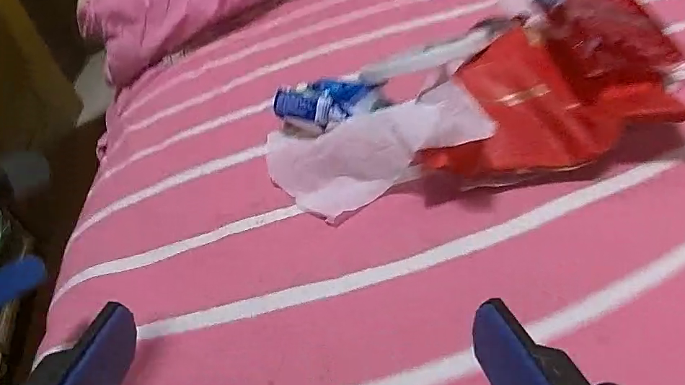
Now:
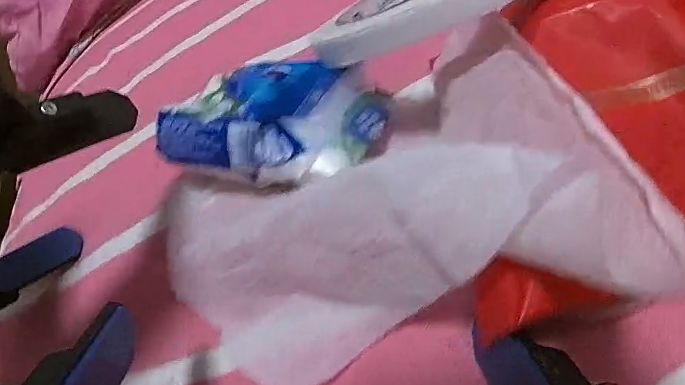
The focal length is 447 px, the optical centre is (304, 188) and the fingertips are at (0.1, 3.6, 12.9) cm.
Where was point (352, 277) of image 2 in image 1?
[371, 158]
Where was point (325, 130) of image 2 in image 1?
[361, 110]
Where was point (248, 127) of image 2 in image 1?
[327, 101]
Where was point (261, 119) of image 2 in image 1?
[333, 99]
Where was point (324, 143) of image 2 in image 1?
[361, 113]
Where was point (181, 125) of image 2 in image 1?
[291, 97]
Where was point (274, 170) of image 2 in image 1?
[335, 123]
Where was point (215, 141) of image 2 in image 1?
[309, 106]
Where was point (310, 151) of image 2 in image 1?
[353, 116]
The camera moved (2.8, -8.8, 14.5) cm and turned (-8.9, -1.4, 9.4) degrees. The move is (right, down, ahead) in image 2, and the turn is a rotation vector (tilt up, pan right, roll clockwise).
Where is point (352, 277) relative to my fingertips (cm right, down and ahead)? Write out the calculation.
Match in image 1: (371, 158)
Lens distortion: small
With the camera's turn undone = (371, 158) rotated by (8.9, 1.4, -9.4) degrees = (372, 75)
Shift in y = 75 - 277 = -202 px
Pixels from centre = 75 - 188 = -113 px
Depth = (focal length * move down - pixels from centre * move ahead) / shift = (447 * (-8.8) - (-113) * 14.5) / (-202) = (-3933.6 - (-1638.5)) / (-202) = -2295.1 / (-202) = 11.4 cm
Right of the camera = (x - centre x) * depth / focal length = (352 - 304) * 11.4 / 447 = 1.2 cm
Down from the camera = (y - centre y) * depth / focal length = (277 - 188) * 11.4 / 447 = 2.3 cm
Offset = (right, down, depth) - fingertips = (1.2, 2.3, 11.4) - (0.1, 3.6, 12.9) = (1.1, -1.3, -1.5) cm
Would closing now pinch that exact spot? maybe
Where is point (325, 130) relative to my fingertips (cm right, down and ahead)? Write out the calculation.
Match in image 1: (361, 110)
Lens distortion: small
With the camera's turn undone = (361, 110) rotated by (8.9, 1.4, -9.4) degrees = (355, 26)
Shift in y = 26 - 130 = -104 px
Pixels from centre = 26 - 188 = -162 px
Depth = (focal length * move down - pixels from centre * move ahead) / shift = (447 * (-8.8) - (-162) * 14.5) / (-104) = (-3933.6 - (-2349)) / (-104) = -1584.6 / (-104) = 15.2 cm
Right of the camera = (x - centre x) * depth / focal length = (325 - 304) * 15.2 / 447 = 0.7 cm
Down from the camera = (y - centre y) * depth / focal length = (130 - 188) * 15.2 / 447 = -2.0 cm
Offset = (right, down, depth) - fingertips = (0.7, -2.0, 15.2) - (0.1, 3.6, 12.9) = (0.6, -5.6, 2.3) cm
Would closing now pinch that exact spot? no
